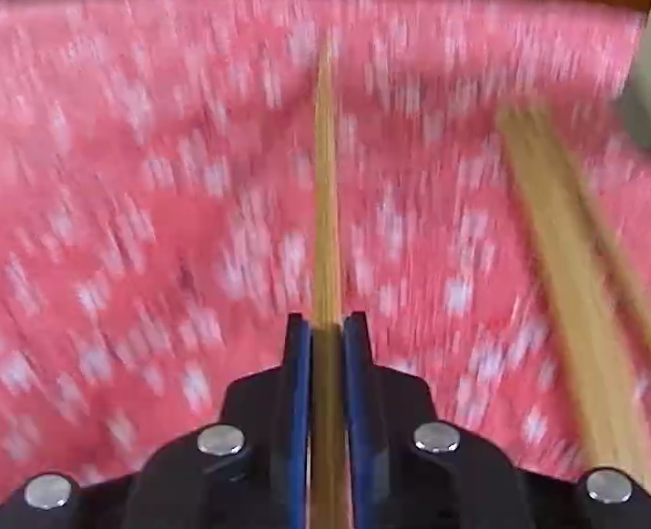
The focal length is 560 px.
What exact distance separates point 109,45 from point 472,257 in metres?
0.223

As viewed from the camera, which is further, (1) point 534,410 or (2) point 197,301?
(2) point 197,301

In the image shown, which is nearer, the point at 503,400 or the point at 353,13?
the point at 503,400

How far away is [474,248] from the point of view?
203 mm

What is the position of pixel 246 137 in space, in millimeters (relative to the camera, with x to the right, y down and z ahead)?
(-34, -54, 235)

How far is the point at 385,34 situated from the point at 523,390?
0.208 meters

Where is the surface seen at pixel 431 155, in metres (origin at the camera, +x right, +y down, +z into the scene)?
(0.045, -0.046, 0.232)

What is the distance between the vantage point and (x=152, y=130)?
23.6 cm

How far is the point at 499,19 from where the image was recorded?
0.305 meters

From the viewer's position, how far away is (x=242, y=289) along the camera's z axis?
189 millimetres

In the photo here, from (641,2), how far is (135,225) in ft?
5.280

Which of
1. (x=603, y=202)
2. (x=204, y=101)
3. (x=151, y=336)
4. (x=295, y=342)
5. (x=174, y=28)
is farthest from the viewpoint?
(x=174, y=28)

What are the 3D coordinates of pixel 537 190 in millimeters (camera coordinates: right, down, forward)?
(88, -29, 219)

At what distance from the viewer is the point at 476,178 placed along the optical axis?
0.225 m

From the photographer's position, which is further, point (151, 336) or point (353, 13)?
point (353, 13)

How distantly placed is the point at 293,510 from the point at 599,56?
1.026 feet

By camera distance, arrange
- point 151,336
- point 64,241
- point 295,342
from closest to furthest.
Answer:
point 295,342 < point 151,336 < point 64,241

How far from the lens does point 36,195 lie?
0.210 m

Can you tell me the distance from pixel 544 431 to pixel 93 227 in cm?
17.5

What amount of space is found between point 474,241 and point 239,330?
0.303 ft

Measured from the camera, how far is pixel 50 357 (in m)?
0.169

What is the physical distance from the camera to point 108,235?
20.0 cm

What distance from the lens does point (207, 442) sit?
80 mm
